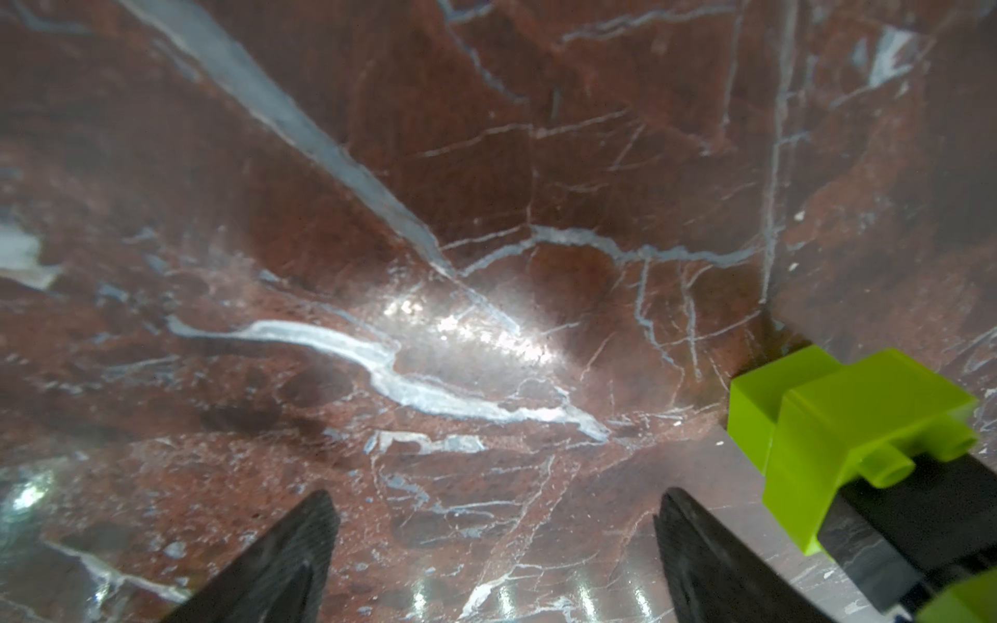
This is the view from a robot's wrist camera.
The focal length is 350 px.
Aiming the tool tip at the lime-green lego brick at <759, 388> without moving forward requires 8.8 cm right and 1.4 cm up.
The remaining forward travel before the fingers are even with the lime-green lego brick at <759, 388> is 3.2 cm.
